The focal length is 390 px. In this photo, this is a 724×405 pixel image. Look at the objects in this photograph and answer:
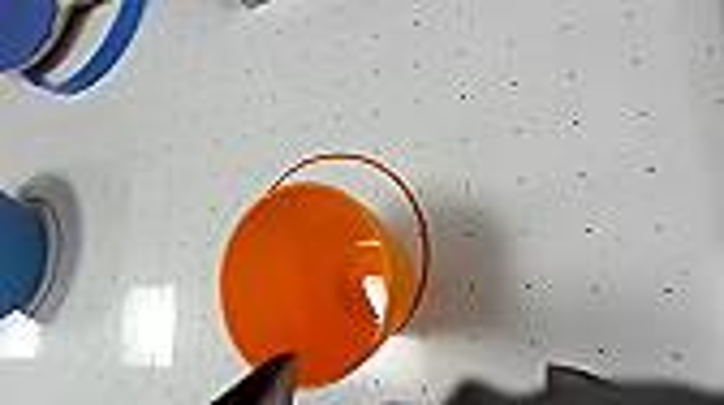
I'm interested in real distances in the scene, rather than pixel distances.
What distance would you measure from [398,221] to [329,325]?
0.218ft

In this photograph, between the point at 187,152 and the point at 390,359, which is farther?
the point at 187,152

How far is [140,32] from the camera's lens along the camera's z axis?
0.36 metres

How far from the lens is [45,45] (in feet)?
1.30

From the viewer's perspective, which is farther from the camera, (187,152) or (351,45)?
(187,152)

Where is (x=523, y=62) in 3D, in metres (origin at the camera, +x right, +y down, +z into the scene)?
(0.083, -0.072, 0.200)

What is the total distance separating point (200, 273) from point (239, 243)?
128 millimetres

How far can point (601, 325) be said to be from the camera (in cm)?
16.5

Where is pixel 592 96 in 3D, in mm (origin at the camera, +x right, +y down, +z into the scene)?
(108, -50, 182)

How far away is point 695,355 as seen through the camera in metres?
0.15

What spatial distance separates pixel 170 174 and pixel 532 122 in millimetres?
264

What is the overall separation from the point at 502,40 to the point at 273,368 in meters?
0.19

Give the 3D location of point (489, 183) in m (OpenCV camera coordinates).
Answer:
(0.065, -0.010, 0.197)

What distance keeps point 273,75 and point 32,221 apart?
27.5 cm

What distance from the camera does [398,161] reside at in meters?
0.22

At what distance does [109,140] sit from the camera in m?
0.35

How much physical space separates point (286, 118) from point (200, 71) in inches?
4.12

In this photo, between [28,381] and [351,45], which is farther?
[28,381]

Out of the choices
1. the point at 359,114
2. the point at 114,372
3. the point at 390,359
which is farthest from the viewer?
the point at 114,372

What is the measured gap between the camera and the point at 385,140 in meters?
0.23

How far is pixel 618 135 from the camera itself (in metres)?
0.17

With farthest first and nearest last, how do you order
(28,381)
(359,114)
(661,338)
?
1. (28,381)
2. (359,114)
3. (661,338)

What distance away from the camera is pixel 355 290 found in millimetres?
211
